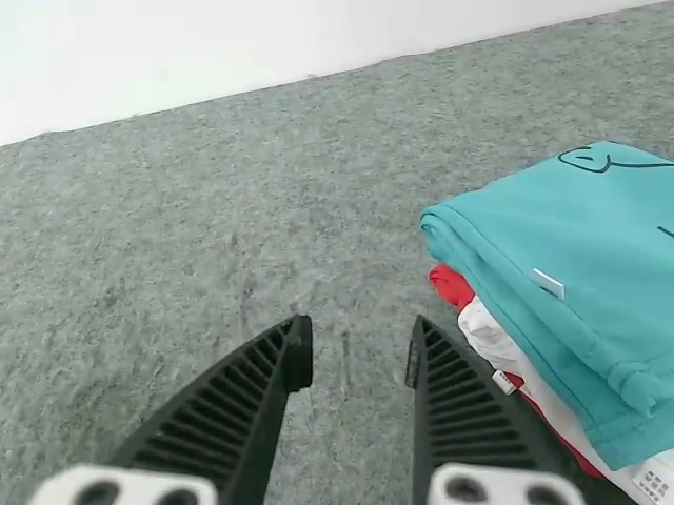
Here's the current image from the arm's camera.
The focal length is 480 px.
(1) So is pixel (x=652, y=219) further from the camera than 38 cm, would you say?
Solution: No
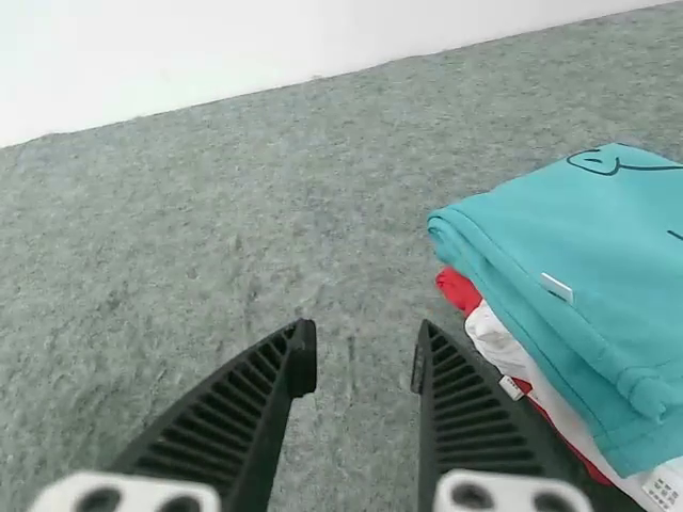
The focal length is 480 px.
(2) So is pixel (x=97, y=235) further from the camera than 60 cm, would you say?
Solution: No
